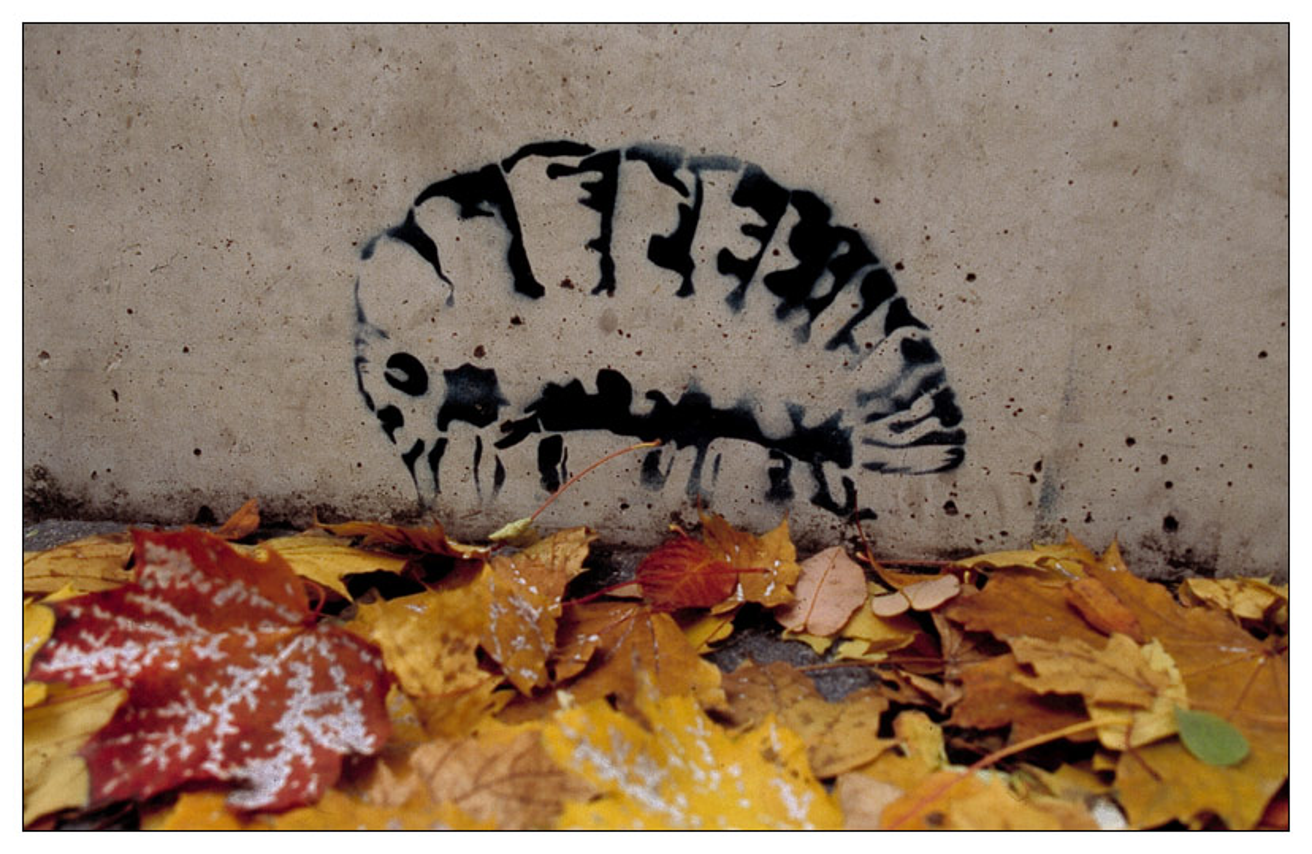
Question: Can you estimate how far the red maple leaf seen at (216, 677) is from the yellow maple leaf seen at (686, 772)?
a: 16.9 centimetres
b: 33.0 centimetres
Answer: a: 16.9 centimetres

